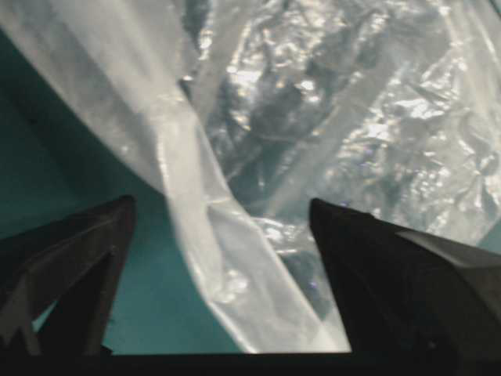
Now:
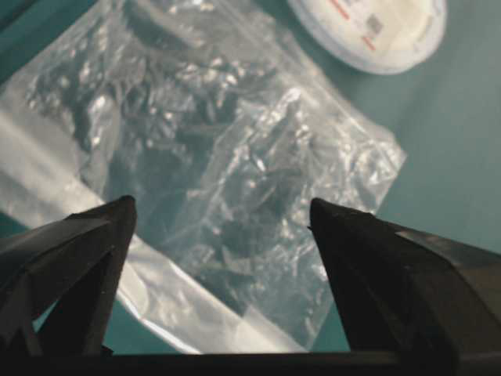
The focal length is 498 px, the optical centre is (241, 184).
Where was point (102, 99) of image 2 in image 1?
out of view
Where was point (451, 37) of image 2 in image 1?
out of view
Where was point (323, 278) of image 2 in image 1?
hidden
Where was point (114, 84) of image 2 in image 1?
out of view
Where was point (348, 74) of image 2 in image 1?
out of view
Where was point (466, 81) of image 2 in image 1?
out of view
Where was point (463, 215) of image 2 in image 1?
out of view
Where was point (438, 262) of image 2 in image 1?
on the gripper
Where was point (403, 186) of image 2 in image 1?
out of view
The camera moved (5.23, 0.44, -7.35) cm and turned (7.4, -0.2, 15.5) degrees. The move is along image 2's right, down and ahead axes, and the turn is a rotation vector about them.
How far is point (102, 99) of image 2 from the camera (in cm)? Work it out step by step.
Same point in image 1: out of view, so can't triangulate
Estimated depth ≈ 26.4 cm
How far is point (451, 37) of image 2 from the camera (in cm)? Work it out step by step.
Same point in image 1: out of view, so can't triangulate
Estimated depth ≈ 43.7 cm
